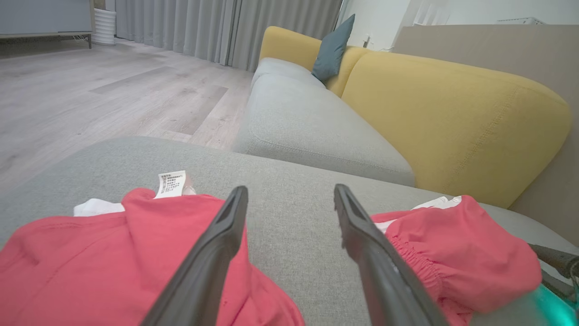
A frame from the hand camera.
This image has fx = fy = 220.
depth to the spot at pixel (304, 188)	0.4 metres
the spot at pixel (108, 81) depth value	1.5 metres
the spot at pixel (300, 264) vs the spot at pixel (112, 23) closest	the spot at pixel (300, 264)
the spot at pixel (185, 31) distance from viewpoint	3.1 metres
